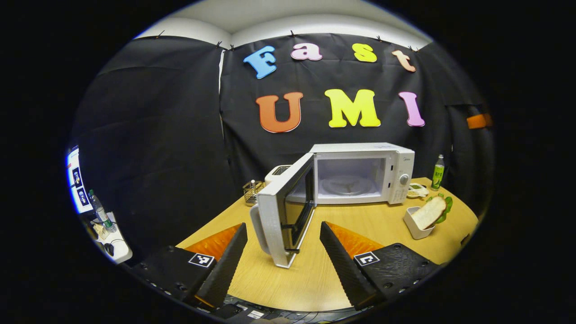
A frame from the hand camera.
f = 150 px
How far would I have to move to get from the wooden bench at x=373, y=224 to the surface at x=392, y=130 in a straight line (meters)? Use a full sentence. As the crow flies, the wooden bench at x=373, y=224 to the surface at x=392, y=130 is 0.699 m.
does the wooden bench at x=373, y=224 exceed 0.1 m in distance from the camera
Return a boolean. True
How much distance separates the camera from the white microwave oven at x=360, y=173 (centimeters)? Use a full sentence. From where the picture was taken, the white microwave oven at x=360, y=173 is about 61.8 cm away.
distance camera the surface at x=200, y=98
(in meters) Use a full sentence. The range from the camera to the surface at x=200, y=98 is 0.691 m.
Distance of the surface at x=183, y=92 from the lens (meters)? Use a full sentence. Looking through the camera, the surface at x=183, y=92 is about 0.591 m away.
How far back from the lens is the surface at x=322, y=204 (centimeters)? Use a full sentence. The surface at x=322, y=204 appears at a camera distance of 52.8 cm.
